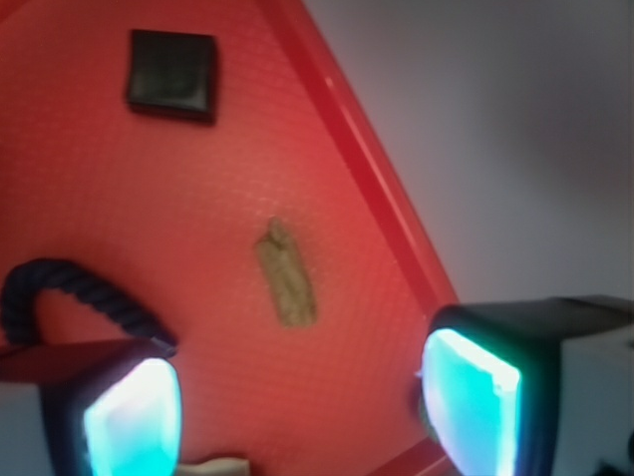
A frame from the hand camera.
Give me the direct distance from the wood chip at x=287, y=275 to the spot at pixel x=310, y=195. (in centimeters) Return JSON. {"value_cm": 5}
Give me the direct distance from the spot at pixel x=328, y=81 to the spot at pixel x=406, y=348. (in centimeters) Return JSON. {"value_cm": 17}
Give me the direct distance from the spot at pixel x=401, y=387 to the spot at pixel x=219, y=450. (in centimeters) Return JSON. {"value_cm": 12}
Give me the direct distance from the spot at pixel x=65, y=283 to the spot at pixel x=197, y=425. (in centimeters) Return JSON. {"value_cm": 11}
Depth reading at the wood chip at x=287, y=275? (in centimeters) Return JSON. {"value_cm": 18}
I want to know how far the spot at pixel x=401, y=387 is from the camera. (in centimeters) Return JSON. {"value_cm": 21}
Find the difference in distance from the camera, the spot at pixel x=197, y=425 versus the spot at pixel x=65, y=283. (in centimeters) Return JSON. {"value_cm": 3}
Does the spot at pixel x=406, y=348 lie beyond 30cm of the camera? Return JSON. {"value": false}
